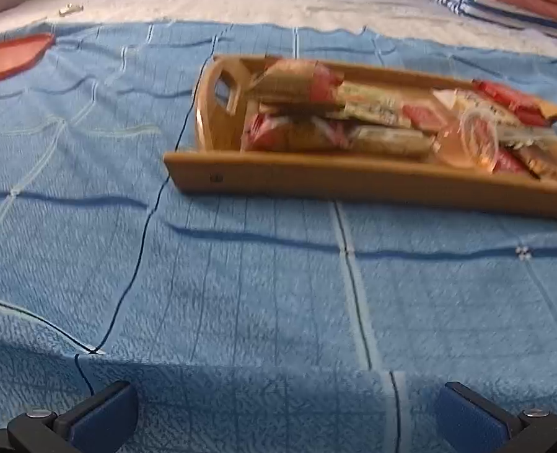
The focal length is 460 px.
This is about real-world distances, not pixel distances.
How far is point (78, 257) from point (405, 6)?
127.9 centimetres

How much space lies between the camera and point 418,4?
128.2 centimetres

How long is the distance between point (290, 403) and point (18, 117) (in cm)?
36.9

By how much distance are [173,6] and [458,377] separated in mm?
1014

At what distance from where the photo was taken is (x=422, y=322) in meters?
0.198

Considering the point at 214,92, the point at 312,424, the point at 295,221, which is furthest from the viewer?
the point at 214,92

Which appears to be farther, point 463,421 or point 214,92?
point 214,92

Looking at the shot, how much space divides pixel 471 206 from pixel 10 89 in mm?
491

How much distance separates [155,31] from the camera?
2.107ft

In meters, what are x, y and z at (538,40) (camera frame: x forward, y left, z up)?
(1.047, -0.696, 0.524)

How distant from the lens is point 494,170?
1.002 feet

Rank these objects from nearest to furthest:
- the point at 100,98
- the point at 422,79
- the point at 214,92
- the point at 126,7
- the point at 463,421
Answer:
the point at 463,421 < the point at 214,92 < the point at 100,98 < the point at 422,79 < the point at 126,7

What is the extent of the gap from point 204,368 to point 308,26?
73.7 centimetres

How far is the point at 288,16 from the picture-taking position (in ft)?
2.885

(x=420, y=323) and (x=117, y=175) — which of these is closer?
(x=420, y=323)

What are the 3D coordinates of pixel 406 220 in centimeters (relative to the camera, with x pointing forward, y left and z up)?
(26.9, -7.6, 0.4)

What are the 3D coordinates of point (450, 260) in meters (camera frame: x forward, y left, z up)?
(0.236, -0.092, -0.017)

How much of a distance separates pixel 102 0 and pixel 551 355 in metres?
1.299

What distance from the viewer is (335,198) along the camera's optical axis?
282 mm

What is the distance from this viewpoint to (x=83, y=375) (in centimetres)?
14.8

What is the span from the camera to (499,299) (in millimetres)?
214

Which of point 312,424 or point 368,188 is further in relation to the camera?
point 368,188

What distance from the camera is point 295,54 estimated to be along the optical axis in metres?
0.562
